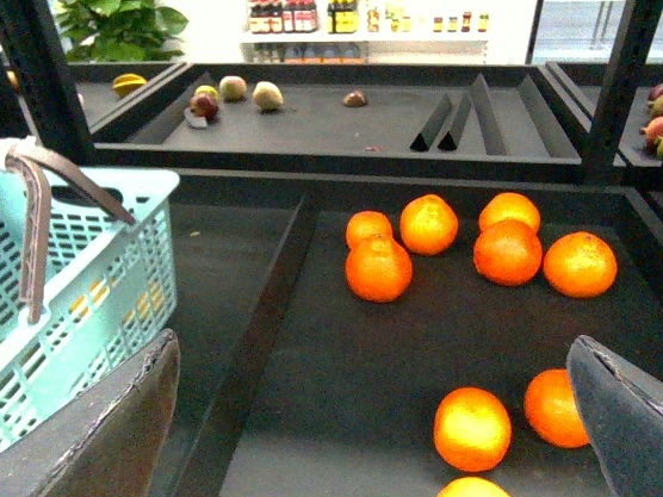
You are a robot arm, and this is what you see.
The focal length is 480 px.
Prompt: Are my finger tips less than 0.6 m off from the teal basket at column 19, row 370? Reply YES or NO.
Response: YES.

